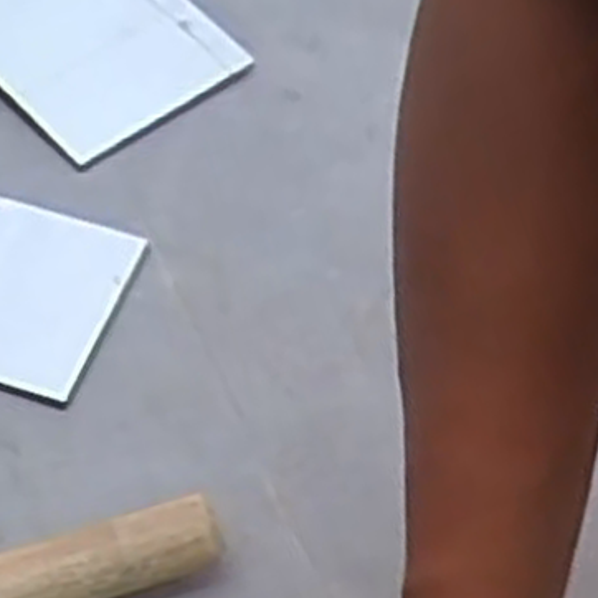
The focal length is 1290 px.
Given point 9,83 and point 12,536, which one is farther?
point 9,83

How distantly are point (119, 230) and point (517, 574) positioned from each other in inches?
13.99

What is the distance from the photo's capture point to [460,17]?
0.370 m

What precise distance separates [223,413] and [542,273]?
27.7 centimetres

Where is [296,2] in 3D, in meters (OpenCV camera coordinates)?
(-0.003, -0.179, 0.806)

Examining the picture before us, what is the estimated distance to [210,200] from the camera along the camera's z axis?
0.694 m

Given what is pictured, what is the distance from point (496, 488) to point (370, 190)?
36.5 centimetres

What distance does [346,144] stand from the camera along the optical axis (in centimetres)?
73.7

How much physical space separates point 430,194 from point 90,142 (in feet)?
1.257

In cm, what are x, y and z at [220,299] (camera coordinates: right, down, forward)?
(-4.0, 0.1, 65.2)

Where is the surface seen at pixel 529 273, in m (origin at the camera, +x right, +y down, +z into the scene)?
(0.063, -0.007, 0.366)

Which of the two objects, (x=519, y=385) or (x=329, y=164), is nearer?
(x=519, y=385)

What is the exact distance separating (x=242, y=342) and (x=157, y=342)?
0.043m

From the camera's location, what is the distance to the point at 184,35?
768mm

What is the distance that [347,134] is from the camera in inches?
29.13

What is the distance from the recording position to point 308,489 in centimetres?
59.4

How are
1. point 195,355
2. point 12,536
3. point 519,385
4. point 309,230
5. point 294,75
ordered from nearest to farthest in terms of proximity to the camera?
point 519,385
point 12,536
point 195,355
point 309,230
point 294,75

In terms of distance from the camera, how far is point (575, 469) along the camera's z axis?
395 millimetres

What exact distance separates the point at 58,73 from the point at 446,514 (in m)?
0.443

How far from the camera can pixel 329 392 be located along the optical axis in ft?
2.080

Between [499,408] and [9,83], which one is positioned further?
[9,83]

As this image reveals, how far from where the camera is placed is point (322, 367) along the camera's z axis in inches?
25.34

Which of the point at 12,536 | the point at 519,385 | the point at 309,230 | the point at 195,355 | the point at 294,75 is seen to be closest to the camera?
the point at 519,385
